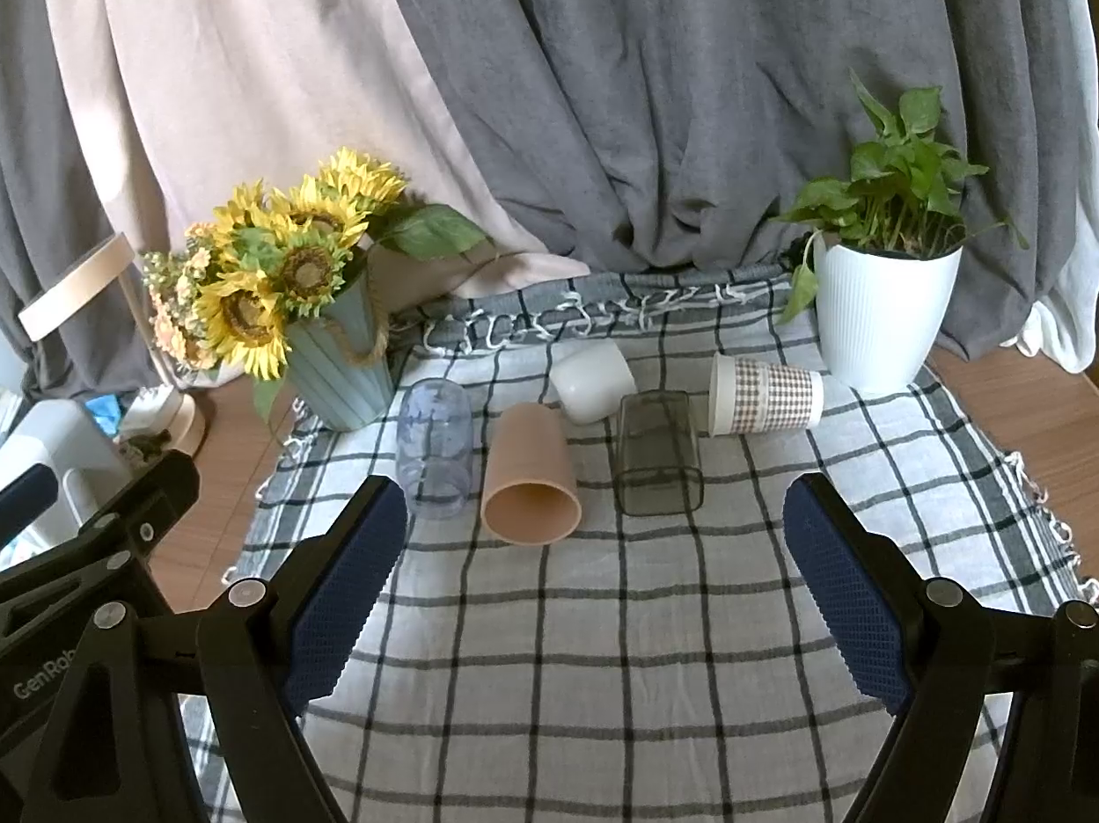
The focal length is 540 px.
From the white potted plant located at (886,302) to the checked paper cup located at (764,396): what is the 3D move in camera-relative left/right, up/down and forward/back? A rough figure will do. -> 4 inches left, 3 inches down, 1 inch forward.
Looking at the gripper camera image, is the white cup located at (592,381) wider than 5 inches? True or false? -> False.
Would a finger opening of 5 inches be wide enough for the checked paper cup located at (764,396)? True or false? -> True.
The white potted plant doesn't move. Which way, right or left, does the peach cup located at (529,474) need to travel in the image to reach it? -> Right.
To place the checked paper cup located at (764,396) at the white cup located at (592,381), which direction across the image would it travel, left or right? -> Left.
Consider the smoky grey square cup located at (658,454). Is the white potted plant to its right or its left in the image? -> Right.
Within the camera frame, is the smoky grey square cup located at (658,454) situated up or down from the white potted plant? -> Down.
To bring the white potted plant over to the peach cup located at (529,474), does the robot need to move it down or up in the image? -> Down.
